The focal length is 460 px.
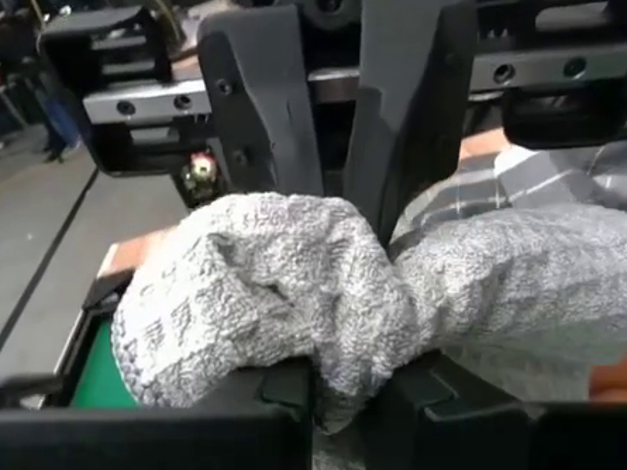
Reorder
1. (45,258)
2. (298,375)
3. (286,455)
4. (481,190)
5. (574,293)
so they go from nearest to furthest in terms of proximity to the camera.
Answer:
(286,455) < (298,375) < (574,293) < (481,190) < (45,258)

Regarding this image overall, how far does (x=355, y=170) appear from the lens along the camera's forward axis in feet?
0.362

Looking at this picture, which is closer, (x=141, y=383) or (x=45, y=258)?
(x=141, y=383)

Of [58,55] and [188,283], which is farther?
[58,55]

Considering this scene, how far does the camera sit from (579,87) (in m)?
0.163

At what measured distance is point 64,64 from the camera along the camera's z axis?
144 millimetres

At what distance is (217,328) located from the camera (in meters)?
0.070

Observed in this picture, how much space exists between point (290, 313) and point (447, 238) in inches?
1.46

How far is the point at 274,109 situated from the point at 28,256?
3.070 meters

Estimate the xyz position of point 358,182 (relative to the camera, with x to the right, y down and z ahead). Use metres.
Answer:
(0.010, -0.012, 0.109)

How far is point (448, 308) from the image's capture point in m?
0.082

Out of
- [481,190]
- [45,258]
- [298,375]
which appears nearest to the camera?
[298,375]

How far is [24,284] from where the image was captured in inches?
93.99

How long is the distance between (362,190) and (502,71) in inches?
3.07

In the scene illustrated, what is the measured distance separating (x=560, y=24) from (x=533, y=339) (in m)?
0.105

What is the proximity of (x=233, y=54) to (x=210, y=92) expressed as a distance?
1.4 centimetres

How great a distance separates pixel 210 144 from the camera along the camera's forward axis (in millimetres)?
173

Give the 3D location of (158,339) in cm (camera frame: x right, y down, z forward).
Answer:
(-2.5, 1.7, 7.3)

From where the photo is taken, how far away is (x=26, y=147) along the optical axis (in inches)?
168.91

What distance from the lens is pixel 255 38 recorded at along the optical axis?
125 millimetres

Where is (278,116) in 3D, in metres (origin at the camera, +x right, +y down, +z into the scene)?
(-0.010, -0.032, 0.123)

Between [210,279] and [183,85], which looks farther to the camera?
[183,85]

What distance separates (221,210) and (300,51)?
0.065 m
